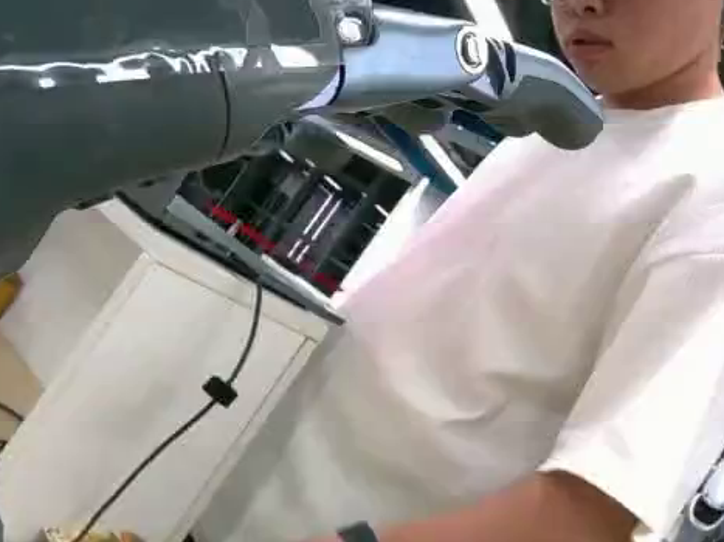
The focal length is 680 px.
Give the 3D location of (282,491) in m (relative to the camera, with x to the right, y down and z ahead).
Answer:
(-0.074, 0.212, 0.651)

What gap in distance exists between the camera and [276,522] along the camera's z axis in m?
0.646

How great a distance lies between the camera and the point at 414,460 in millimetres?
593

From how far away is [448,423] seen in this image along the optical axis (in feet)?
1.917

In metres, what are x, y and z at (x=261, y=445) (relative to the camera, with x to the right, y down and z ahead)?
(-0.098, 0.174, 0.679)

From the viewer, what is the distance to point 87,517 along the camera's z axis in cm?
55.3

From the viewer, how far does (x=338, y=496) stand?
62.3 centimetres

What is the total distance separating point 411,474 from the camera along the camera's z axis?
0.594 meters

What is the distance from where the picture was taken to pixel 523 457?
56.3cm

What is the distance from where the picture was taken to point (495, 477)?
56.5 cm

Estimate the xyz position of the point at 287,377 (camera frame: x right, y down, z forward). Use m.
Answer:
(-0.069, 0.101, 0.650)

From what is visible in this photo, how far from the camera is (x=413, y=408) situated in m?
0.601
